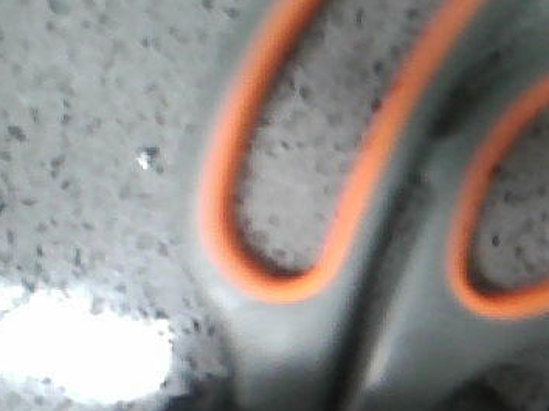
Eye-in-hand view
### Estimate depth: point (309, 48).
4.9 in

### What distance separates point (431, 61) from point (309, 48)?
0.8 in

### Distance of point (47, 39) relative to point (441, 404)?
3.3 in

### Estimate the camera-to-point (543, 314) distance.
4.5 in

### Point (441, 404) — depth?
4.4 in

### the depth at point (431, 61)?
4.5 in

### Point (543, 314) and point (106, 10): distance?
3.3 in

